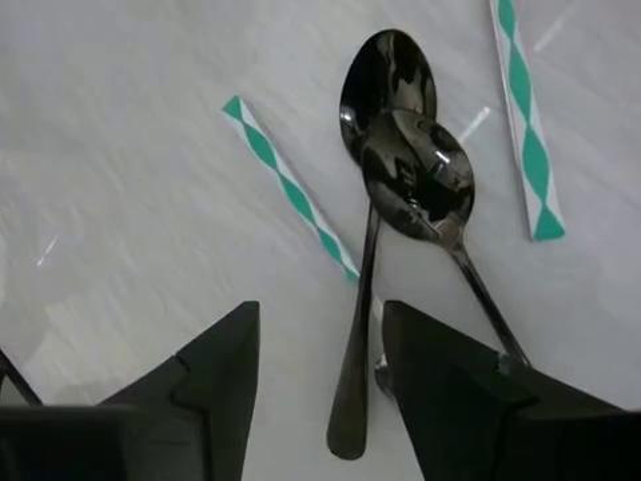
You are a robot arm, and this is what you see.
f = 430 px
**Question:** Distance from the jaw tips to the dark spoon at <390, 80> along the approach axis (centimetres)?
**Answer:** 7.9

**Question:** Which way, and how far, should the hand shift sideways to be centered on the teal-striped handle at <526, 132> (centimetres)? Use signs: + is left.
**Answer:** -8.3

**Question:** Q: in the tool frame, how should the end effector translate to align with the dark spoon at <390, 80> (centimetres)? Positive means left and up.
**Answer:** [-3.2, 5.6]

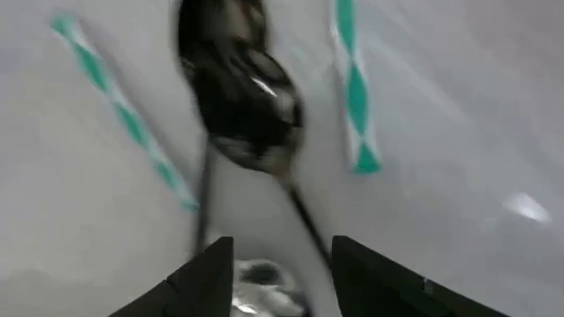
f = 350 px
**Question:** Distance from the jaw tips to the teal-striped handle at <66, 24> along the approach axis (centimetres)?
**Answer:** 7.6

**Question:** Which way, and how far, should the hand shift sideways to be centered on the teal-striped handle at <66, 24> (centimetres)? Count left as positive.
**Answer:** 9.3

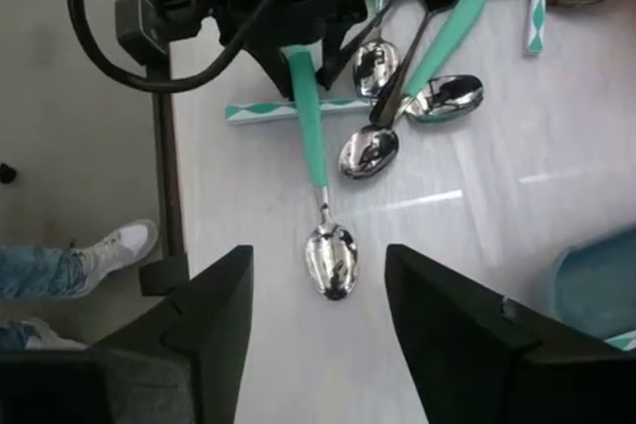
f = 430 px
**Question:** Distance from the jaw tips to the white-and-teal patterned handle at <533, 12> along the approach axis (centimetres)?
**Answer:** 26.2

**Question:** Which way, and how far, should the hand shift sideways to be centered on the white-and-teal patterned handle at <533, 12> (centimetres)? Count left as positive.
**Answer:** -18.9

